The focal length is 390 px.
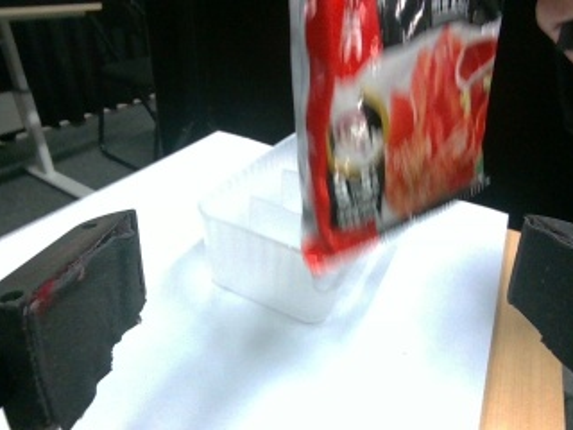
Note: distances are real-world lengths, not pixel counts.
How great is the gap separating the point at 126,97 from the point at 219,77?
137.4 centimetres

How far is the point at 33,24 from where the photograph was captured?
6.532 feet

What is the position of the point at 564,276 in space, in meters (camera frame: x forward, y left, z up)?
(0.076, -0.056, -0.012)

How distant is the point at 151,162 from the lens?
6.675ft

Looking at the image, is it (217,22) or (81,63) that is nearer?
(217,22)

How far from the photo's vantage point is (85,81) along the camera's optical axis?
233.1cm

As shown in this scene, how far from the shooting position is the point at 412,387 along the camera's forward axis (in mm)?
313

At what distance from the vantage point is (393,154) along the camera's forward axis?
201 mm

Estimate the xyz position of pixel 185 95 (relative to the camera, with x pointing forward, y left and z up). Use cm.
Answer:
(165.4, 42.9, 50.6)

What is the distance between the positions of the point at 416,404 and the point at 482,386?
6.3 cm

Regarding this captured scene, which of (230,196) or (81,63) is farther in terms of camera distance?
(81,63)

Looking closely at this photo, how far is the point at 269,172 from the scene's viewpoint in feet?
1.508

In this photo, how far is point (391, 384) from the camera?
31.5 cm

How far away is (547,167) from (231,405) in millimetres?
787

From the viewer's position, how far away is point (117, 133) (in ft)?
7.569

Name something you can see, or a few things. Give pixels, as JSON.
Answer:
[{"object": "clear tray", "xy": [269, 246]}]

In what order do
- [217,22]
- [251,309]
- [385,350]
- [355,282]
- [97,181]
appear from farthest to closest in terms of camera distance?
[97,181], [217,22], [355,282], [251,309], [385,350]

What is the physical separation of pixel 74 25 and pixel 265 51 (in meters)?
1.419
